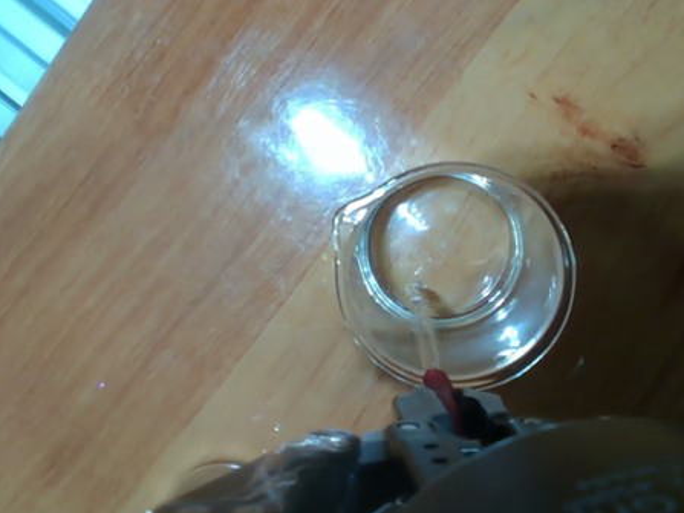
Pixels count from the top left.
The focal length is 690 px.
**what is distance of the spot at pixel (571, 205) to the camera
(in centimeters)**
About 32.9 centimeters.

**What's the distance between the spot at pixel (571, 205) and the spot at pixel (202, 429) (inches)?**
About 8.4 inches.

